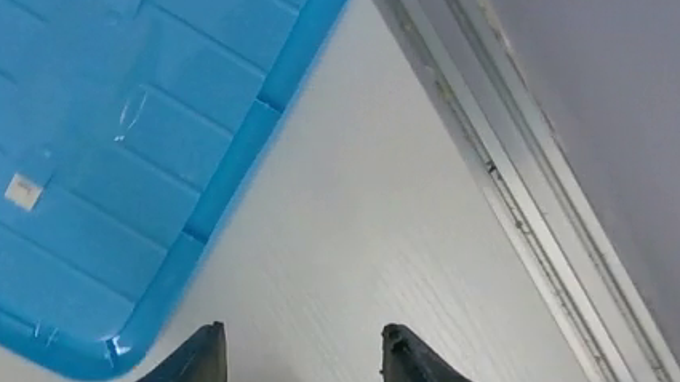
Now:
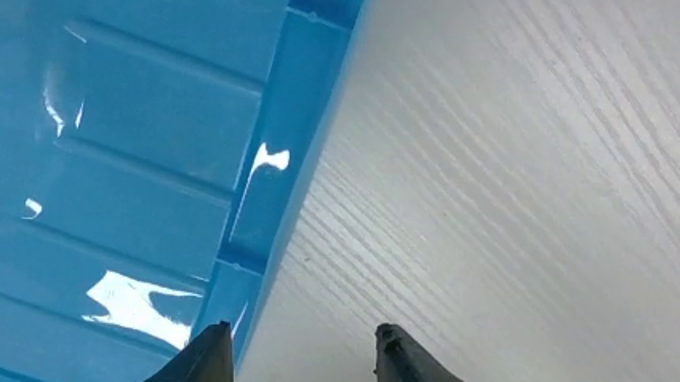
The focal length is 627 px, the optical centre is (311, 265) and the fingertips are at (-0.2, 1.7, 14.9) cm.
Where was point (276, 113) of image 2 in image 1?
[236, 149]
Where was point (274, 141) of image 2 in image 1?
[232, 164]
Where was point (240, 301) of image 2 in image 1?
[186, 264]
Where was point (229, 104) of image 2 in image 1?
[214, 140]
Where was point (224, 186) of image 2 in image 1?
[199, 185]
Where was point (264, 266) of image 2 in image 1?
[205, 243]
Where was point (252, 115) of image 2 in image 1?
[224, 148]
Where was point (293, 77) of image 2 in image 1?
[249, 132]
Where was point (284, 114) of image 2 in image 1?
[240, 150]
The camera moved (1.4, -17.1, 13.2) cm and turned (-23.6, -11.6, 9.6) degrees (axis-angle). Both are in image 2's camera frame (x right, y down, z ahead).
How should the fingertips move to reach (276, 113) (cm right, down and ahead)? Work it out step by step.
Match in image 1: (236, 149)
Lens distortion: small
Without the rotation = (236, 149) rotated by (23.6, 11.6, -9.6) degrees = (317, -150)
Disparity in y = -150 - 113 = -263 px
Pixels from centre = -150 - 265 = -415 px
Depth = (focal length * move down - pixels from centre * move ahead) / disparity = (627 * (-17.1) - (-415) * 13.2) / (-263) = (-10721.7 - (-5478)) / (-263) = -5243.7 / (-263) = 19.9 cm
Right of the camera = (x - centre x) * depth / focal length = (276 - 311) * 19.9 / 627 = -1.1 cm
Down from the camera = (y - centre y) * depth / focal length = (113 - 265) * 19.9 / 627 = -4.8 cm
Offset = (right, down, depth) - fingertips = (-1.1, -4.8, 19.9) - (-0.2, 1.7, 14.9) = (-0.9, -6.5, 5.0) cm
Between the fingers? no
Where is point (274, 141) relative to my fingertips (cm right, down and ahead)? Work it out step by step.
Match in image 1: (232, 164)
Lens distortion: small
Without the rotation = (232, 164) rotated by (23.6, 11.6, -9.6) degrees = (316, -129)
Disparity in y = -129 - 141 = -270 px
Pixels from centre = -129 - 265 = -394 px
Depth = (focal length * move down - pixels from centre * move ahead) / disparity = (627 * (-17.1) - (-394) * 13.2) / (-270) = (-10721.7 - (-5200.8)) / (-270) = -5520.9 / (-270) = 20.4 cm
Right of the camera = (x - centre x) * depth / focal length = (274 - 311) * 20.4 / 627 = -1.2 cm
Down from the camera = (y - centre y) * depth / focal length = (141 - 265) * 20.4 / 627 = -4.0 cm
Offset = (right, down, depth) - fingertips = (-1.2, -4.0, 20.4) - (-0.2, 1.7, 14.9) = (-1.0, -5.7, 5.5) cm
Between the fingers? no
